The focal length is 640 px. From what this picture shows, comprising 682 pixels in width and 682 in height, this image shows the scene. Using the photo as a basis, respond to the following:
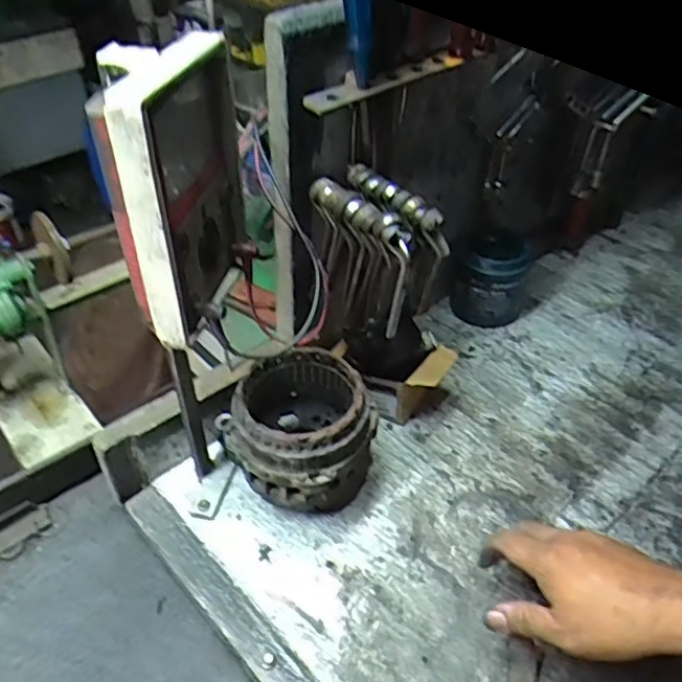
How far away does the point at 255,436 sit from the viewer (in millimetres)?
553

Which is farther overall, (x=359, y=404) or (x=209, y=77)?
(x=359, y=404)

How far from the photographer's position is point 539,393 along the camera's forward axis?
752 millimetres

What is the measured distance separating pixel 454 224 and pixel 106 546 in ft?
1.730

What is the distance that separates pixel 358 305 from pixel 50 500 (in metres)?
0.381

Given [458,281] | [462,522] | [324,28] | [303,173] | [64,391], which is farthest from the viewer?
[64,391]

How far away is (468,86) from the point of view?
0.634m

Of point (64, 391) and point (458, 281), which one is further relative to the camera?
point (64, 391)

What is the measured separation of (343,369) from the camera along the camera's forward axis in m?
0.610

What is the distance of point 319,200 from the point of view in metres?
0.576

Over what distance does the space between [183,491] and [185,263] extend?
1.007ft

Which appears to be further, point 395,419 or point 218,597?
point 395,419

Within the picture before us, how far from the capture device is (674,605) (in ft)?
1.421

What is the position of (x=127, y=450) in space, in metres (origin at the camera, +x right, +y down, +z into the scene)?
(-0.208, 0.106, 0.621)

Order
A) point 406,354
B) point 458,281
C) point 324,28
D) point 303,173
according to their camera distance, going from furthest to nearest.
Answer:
point 458,281 → point 406,354 → point 303,173 → point 324,28

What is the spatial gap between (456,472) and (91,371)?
1301mm

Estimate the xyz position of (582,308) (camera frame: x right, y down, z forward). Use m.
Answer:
(0.329, -0.045, 0.871)

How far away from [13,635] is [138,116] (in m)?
0.490

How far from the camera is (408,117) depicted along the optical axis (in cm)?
61.6

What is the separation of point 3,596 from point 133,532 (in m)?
0.126

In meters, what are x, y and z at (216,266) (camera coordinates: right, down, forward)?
(-0.095, -0.057, 0.487)

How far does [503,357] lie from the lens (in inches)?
31.61

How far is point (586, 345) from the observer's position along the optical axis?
82.2 centimetres
